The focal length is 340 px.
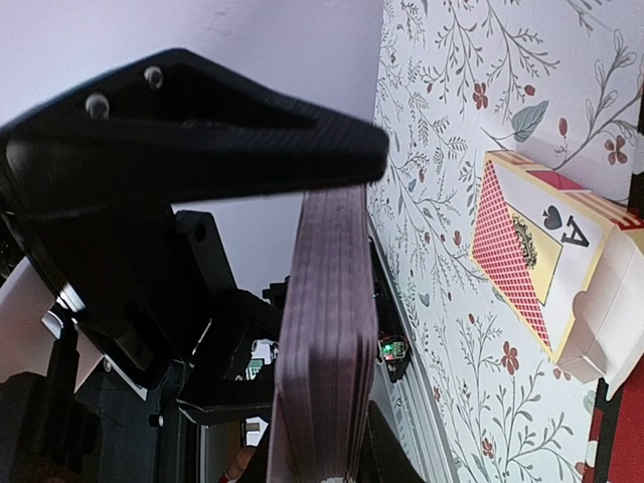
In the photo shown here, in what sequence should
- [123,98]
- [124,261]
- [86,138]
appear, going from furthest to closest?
[124,261] → [123,98] → [86,138]

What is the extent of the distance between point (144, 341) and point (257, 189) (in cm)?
9.5

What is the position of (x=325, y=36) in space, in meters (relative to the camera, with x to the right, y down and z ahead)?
(0.002, -0.273, 0.408)

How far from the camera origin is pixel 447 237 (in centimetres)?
25.9

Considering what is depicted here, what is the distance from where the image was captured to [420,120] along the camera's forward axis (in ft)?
0.949

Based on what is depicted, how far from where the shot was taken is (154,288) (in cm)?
11.3

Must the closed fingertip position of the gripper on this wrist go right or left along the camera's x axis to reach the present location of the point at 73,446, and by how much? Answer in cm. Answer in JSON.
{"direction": "left", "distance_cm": 7.2}

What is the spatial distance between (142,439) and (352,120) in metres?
4.816

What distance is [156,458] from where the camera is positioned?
3407 mm

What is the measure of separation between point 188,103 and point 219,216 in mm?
506

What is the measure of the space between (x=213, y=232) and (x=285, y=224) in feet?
1.513

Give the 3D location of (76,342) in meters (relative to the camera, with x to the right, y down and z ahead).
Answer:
(-0.086, 0.036, 0.095)

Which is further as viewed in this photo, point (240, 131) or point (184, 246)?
point (184, 246)

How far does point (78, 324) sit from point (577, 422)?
0.212m

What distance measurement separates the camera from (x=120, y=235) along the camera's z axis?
0.093 m

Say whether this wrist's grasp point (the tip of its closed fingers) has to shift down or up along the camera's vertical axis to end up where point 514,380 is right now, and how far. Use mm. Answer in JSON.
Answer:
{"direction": "down", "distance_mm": 32}

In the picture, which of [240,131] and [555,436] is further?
[555,436]

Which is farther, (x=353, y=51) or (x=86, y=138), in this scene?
(x=353, y=51)

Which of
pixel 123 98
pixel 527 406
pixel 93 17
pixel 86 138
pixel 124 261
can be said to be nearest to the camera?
pixel 86 138

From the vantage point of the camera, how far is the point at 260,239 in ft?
2.017

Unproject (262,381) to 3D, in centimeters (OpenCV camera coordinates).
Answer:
(-2.4, 5.5, 12.4)

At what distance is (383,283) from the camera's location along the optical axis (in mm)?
436

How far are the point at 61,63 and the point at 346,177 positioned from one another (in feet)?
1.795

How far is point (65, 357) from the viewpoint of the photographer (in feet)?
0.281

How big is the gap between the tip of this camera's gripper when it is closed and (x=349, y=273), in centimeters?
5.3

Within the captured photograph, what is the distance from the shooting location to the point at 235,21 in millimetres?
380

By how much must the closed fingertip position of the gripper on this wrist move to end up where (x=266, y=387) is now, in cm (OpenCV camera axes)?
(-2.3, 0.4, 2.8)
